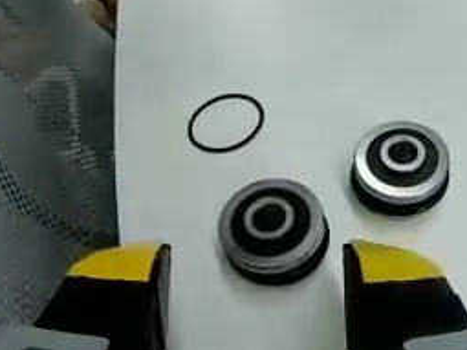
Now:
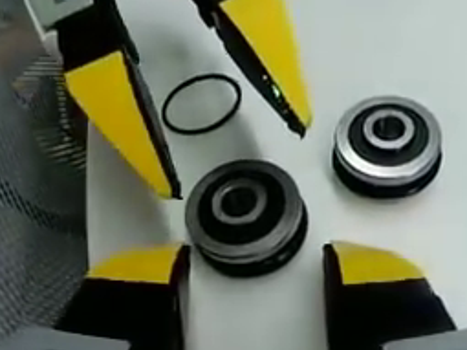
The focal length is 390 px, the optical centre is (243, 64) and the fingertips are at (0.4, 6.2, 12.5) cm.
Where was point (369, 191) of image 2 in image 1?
[384, 209]
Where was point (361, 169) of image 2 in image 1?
[377, 189]
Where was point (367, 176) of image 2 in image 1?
[382, 196]
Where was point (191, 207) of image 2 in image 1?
[224, 223]
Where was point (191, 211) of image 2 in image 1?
[224, 226]
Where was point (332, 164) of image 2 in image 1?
[350, 182]
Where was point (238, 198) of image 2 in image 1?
[268, 215]
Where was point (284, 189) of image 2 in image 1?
[309, 206]
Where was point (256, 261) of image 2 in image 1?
[284, 271]
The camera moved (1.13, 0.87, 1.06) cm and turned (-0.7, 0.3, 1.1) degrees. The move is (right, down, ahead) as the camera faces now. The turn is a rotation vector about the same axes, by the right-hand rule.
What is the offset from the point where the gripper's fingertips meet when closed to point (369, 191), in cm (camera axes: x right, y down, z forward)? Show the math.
Match in image 1: (384, 209)
Lens distortion: too large to triangulate
Depth by eye ≈ 13.3 cm
Right of the camera ≈ 4.6 cm
Down from the camera ≈ 4.7 cm
Offset = (right, down, depth) - fingertips = (4.6, 4.7, 13.3) - (0.4, 6.2, 12.5) = (4.2, -1.5, 0.8) cm
Is that point where the fingertips would close? maybe
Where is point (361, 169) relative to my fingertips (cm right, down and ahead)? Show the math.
Match in image 1: (377, 189)
Lens distortion: too large to triangulate
Depth by eye ≈ 13.2 cm
Right of the camera ≈ 4.2 cm
Down from the camera ≈ 3.8 cm
Offset = (right, down, depth) - fingertips = (4.2, 3.8, 13.2) - (0.4, 6.2, 12.5) = (3.8, -2.4, 0.7) cm
Is that point where the fingertips would close? no
